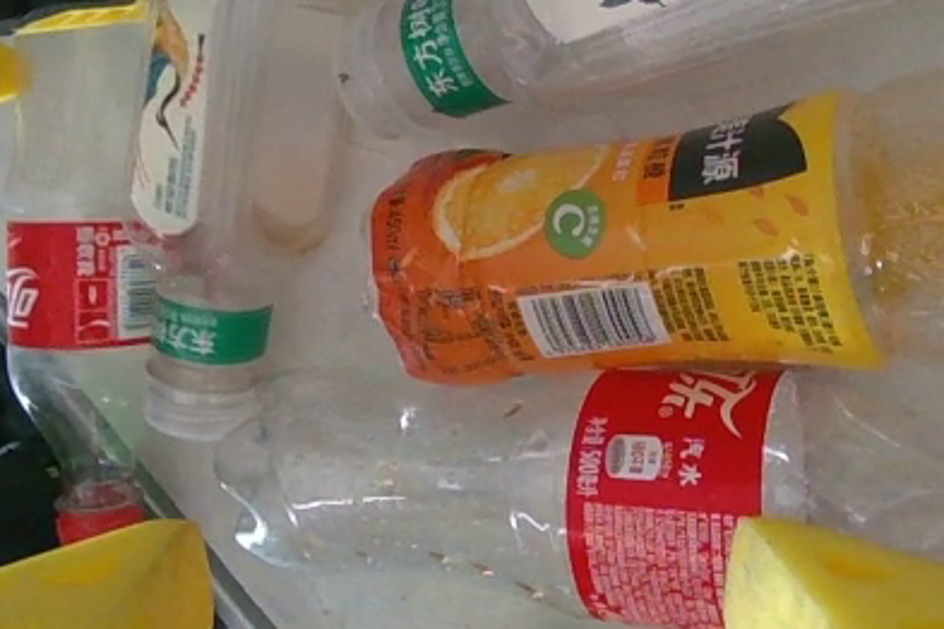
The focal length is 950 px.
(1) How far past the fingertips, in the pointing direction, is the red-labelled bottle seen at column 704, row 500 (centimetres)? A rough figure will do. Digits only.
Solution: 9
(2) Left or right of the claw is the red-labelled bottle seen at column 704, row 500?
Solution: right
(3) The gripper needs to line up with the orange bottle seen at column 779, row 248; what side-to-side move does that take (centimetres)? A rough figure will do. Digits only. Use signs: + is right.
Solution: 6
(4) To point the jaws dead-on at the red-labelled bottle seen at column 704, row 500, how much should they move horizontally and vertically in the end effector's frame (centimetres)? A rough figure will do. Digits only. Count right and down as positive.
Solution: [5, 8]
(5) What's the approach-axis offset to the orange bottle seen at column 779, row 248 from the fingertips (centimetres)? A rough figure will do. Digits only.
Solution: 10
